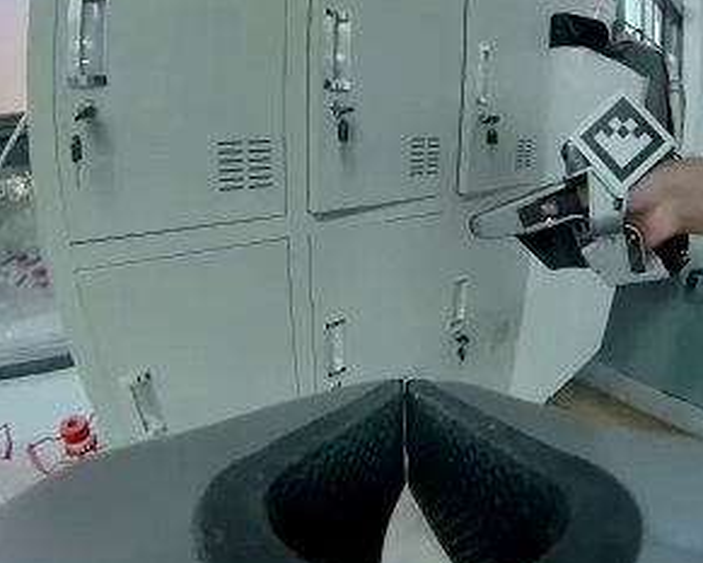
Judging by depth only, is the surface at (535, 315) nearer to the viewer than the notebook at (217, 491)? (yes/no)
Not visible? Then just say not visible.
not visible
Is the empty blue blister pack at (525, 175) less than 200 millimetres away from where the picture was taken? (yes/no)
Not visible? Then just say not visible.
not visible
What's the range from the camera to the surface at (438, 134) in millimetres? No need to be exact.
587 millimetres
